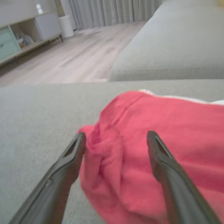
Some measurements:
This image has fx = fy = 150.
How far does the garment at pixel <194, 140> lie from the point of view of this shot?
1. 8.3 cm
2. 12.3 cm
2
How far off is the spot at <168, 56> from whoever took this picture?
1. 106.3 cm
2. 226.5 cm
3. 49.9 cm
3
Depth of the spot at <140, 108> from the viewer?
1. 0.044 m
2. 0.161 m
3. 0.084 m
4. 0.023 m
2
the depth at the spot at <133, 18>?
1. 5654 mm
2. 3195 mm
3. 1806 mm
2
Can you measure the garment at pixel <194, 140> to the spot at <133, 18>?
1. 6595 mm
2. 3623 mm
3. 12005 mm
2
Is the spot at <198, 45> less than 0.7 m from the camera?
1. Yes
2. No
1
